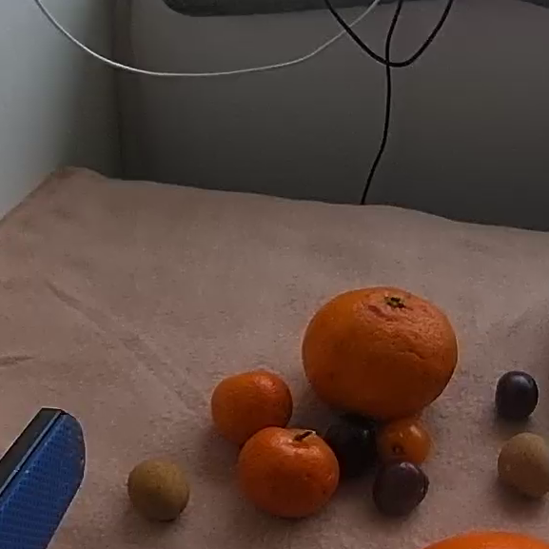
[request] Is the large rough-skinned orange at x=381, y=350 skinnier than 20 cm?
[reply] Yes
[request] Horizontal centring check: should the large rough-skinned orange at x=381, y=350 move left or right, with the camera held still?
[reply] Left
